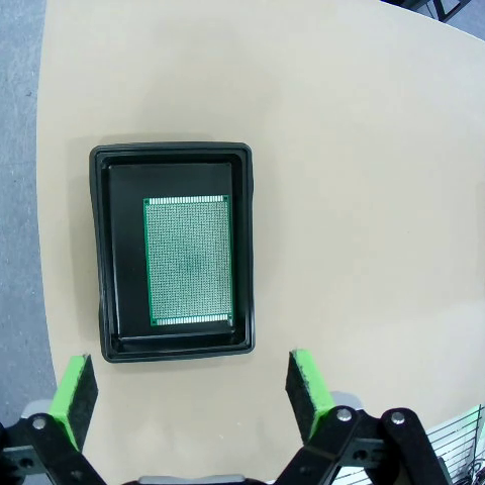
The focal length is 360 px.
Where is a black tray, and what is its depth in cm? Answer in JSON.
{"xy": [128, 174], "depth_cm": 32.4}
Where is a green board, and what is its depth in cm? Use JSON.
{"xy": [187, 229], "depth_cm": 33.6}
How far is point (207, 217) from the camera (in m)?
0.337
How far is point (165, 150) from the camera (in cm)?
30.0
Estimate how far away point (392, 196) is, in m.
0.366
